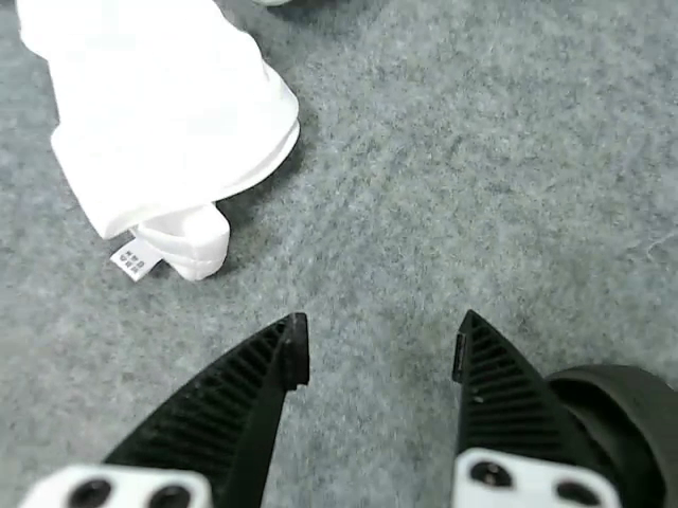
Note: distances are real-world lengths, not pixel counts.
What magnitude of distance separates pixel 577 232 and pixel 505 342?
0.366 ft

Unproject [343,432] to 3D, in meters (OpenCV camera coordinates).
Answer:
(0.007, 0.071, 0.187)

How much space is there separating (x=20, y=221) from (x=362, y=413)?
0.159 metres

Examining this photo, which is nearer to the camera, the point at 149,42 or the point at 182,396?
the point at 182,396

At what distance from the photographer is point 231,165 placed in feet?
0.599

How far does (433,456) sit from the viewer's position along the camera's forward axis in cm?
18.6

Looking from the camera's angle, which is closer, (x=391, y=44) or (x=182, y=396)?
(x=182, y=396)

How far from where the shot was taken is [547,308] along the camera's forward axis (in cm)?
19.5

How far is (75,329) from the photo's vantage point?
193mm

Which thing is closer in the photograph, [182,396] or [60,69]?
[182,396]

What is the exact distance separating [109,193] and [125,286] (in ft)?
0.150

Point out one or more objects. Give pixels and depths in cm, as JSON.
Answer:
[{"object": "crumpled white shirt", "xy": [160, 106], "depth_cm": 18.2}]

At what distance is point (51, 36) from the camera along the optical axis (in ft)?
0.613

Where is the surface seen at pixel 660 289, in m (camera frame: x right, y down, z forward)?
(0.137, 0.017, 0.197)

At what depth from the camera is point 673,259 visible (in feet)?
0.654

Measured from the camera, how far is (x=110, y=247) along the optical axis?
19.8cm

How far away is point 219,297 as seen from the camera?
195 millimetres

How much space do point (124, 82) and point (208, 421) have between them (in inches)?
5.62
